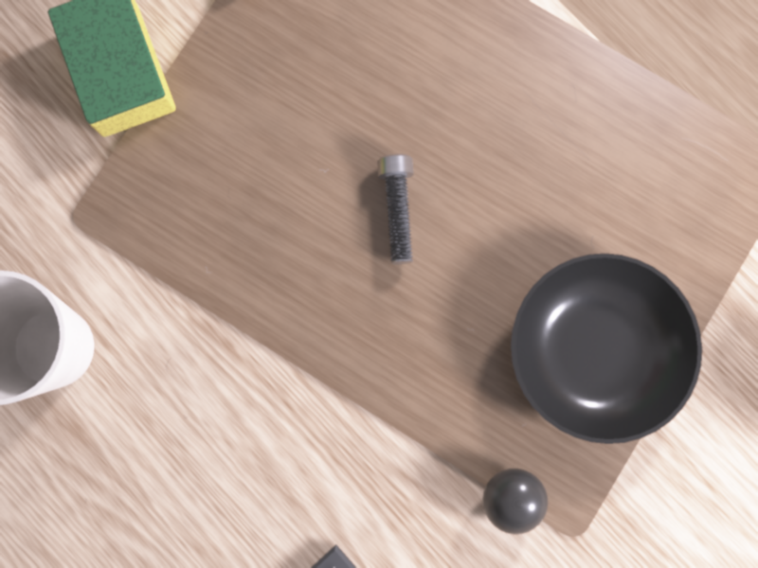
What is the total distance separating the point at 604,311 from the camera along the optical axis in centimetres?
67.4

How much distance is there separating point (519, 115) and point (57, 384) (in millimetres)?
365

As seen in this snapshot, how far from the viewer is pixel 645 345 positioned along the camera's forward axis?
26.39 inches

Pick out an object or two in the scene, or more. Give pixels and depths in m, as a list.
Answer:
- ball (514, 501): 0.620 m
- sponge (111, 63): 0.664 m

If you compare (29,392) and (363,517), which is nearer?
(29,392)

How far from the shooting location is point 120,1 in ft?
2.20

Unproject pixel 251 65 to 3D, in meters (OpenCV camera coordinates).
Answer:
(-0.092, -0.157, 0.703)

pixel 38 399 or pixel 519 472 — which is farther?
pixel 38 399

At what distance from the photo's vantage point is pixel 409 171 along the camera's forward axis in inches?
26.41

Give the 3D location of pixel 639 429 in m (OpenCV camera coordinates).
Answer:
(0.171, 0.096, 0.641)

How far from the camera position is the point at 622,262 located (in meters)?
0.65

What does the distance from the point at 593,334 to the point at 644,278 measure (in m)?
0.05

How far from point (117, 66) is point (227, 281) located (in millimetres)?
164

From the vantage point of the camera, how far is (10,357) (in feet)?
2.19

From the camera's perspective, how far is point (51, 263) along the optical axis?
688 mm

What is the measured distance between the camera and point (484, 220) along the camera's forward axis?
687 mm

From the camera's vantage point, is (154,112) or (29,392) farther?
(154,112)

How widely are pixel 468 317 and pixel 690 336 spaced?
14.8 cm
